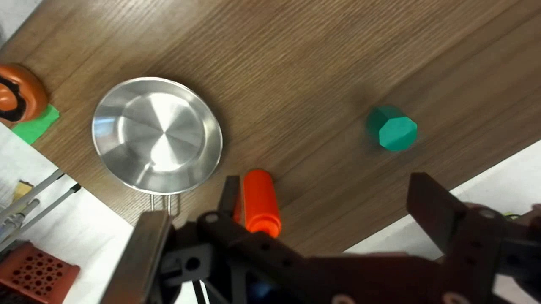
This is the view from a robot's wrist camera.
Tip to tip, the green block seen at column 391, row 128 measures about fifty-six millimetres.
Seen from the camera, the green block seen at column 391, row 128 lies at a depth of three hundred twelve millimetres.
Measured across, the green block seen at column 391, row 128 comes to thirty-eight millimetres.
